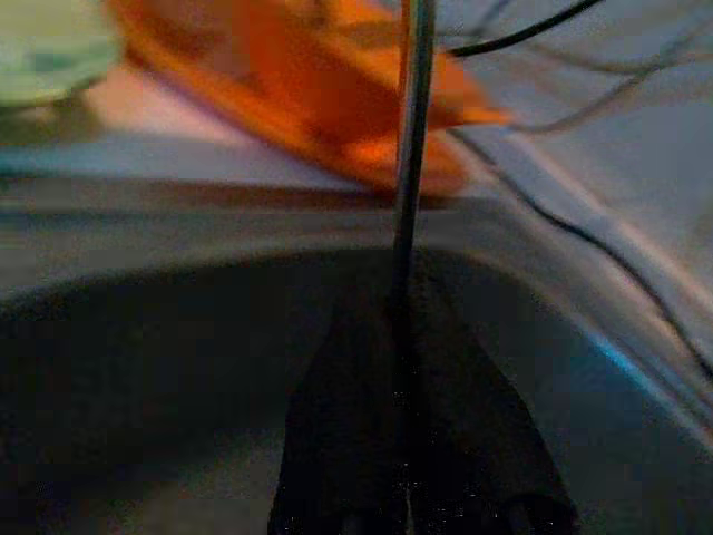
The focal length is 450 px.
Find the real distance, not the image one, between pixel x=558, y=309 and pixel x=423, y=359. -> approx. 0.246 m
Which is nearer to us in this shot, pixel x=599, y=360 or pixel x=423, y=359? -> pixel x=423, y=359
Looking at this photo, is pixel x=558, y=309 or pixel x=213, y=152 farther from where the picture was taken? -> pixel x=558, y=309
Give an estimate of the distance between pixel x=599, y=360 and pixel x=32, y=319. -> approx. 0.286 m
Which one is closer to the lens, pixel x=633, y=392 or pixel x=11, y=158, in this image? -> pixel x=11, y=158
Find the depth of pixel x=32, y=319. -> approx. 0.111 m
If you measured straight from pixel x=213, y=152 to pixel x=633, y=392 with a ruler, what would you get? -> approx. 0.270 m
